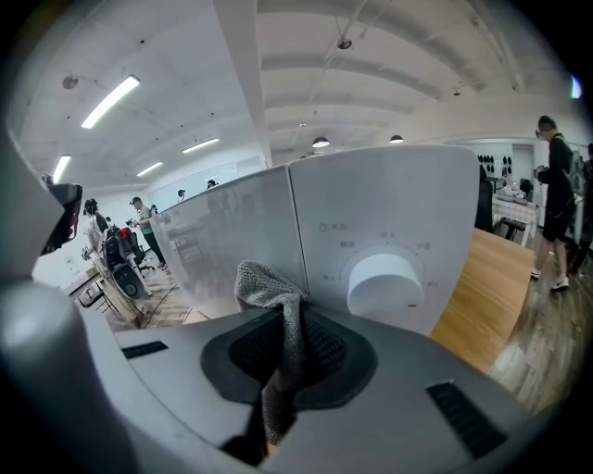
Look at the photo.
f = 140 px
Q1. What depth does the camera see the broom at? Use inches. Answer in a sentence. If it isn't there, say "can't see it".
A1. can't see it

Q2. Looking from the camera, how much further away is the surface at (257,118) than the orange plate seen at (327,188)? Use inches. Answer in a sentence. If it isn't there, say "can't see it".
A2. can't see it

